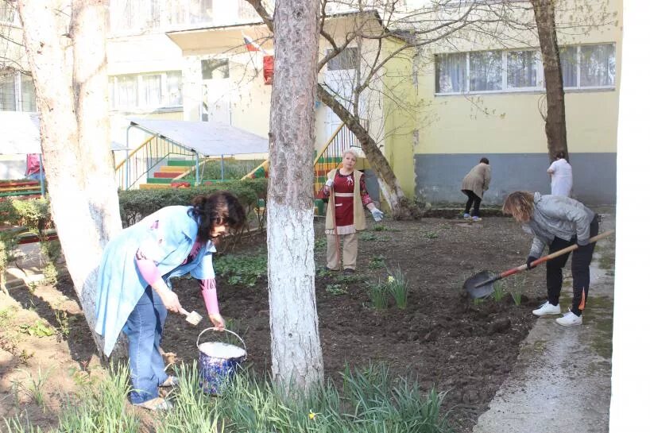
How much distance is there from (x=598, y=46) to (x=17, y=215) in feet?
43.4

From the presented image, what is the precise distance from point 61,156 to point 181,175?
1278 cm

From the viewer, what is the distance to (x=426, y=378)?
4613 millimetres

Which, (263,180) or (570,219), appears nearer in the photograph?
(570,219)

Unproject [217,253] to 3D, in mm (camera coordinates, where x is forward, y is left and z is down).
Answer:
(9328, 1425, 494)

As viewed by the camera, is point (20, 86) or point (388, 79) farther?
point (20, 86)

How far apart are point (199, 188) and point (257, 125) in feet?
28.1

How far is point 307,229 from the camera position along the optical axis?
3914mm

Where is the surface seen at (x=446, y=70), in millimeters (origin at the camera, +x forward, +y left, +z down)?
(17406, -2992, -3610)

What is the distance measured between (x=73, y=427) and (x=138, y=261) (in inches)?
36.3

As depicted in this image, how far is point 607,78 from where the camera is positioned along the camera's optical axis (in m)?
15.9

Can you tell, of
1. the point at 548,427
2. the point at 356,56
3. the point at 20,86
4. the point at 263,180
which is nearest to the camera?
the point at 548,427

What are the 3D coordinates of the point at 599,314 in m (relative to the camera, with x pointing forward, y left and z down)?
(5.96, -2.32, 0.83)

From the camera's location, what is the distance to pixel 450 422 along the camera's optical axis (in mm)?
3822

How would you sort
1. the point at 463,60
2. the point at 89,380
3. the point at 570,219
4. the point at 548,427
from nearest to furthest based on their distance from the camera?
the point at 548,427, the point at 89,380, the point at 570,219, the point at 463,60

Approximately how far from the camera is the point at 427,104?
17156 mm

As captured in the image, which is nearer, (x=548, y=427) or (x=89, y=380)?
(x=548, y=427)

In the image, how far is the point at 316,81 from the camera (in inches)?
156

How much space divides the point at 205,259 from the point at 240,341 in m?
1.13

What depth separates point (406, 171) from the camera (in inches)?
699

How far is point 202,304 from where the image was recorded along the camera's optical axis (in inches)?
284

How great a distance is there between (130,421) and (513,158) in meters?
14.4

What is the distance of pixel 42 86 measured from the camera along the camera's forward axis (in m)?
4.65
